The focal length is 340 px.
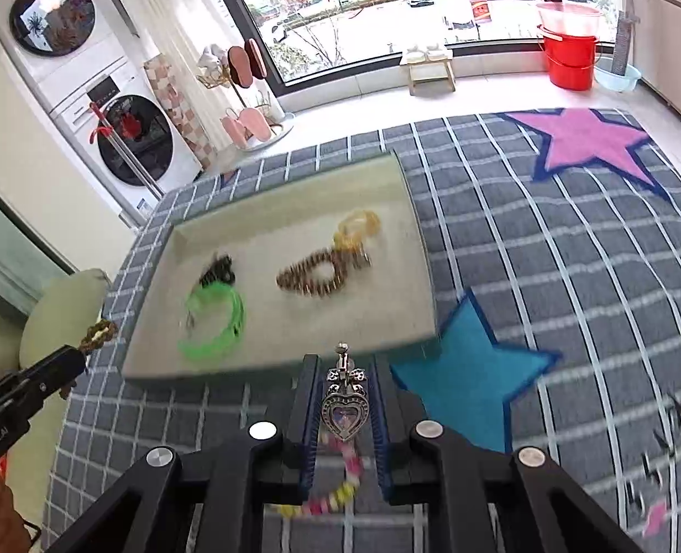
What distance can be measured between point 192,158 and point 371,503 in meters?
2.005

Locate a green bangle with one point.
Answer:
(214, 324)

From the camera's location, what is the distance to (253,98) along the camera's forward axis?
1.720m

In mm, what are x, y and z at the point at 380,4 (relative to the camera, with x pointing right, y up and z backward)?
(217, 1495, -1417)

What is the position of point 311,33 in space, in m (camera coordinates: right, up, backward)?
(-0.170, 1.413, -1.608)

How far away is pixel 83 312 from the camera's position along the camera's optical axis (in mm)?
564

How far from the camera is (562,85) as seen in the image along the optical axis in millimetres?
1278

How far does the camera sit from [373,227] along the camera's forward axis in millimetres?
298

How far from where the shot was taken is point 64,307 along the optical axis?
584 mm

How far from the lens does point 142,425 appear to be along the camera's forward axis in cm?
26.4

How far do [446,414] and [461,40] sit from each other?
2022mm

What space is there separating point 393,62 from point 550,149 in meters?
1.720

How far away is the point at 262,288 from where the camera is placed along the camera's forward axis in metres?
0.312

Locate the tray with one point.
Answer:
(297, 365)

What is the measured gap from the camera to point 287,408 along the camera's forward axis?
0.085m

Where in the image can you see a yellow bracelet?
(357, 227)

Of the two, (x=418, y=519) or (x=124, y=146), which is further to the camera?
(x=124, y=146)

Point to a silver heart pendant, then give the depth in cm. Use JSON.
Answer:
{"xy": [344, 409], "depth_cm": 11.7}

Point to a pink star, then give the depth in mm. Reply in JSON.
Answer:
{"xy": [590, 144], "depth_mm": 286}

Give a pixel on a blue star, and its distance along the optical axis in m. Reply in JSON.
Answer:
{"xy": [468, 384], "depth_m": 0.202}

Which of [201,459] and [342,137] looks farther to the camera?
[342,137]

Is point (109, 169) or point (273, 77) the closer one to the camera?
point (109, 169)

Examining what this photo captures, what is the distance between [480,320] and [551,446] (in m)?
0.103
